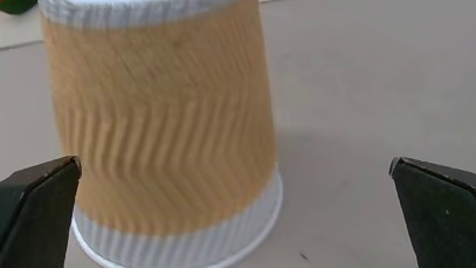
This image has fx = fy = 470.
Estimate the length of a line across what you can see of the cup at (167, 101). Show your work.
True size: about 6.9 cm
Endpoints: (55, 116), (269, 88)
Size in pixels = sqrt((269 - 55)^2 + (116 - 88)^2) = 216 px
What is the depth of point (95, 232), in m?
0.159
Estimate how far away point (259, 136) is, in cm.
15.2
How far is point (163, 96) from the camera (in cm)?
12.9
